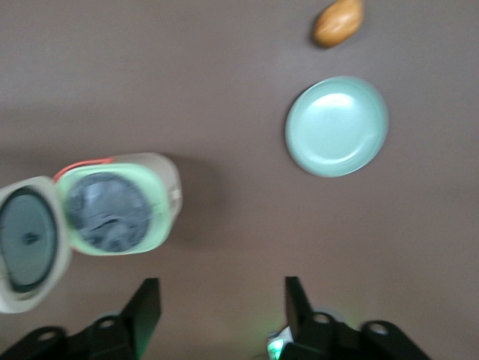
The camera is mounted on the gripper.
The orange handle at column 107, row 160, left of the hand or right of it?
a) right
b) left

b

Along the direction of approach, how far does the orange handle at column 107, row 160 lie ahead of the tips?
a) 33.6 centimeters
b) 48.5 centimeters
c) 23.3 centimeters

a

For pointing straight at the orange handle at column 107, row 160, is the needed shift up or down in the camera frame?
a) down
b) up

b

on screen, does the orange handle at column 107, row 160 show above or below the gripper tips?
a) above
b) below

a

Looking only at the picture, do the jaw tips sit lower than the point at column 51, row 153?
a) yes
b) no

a

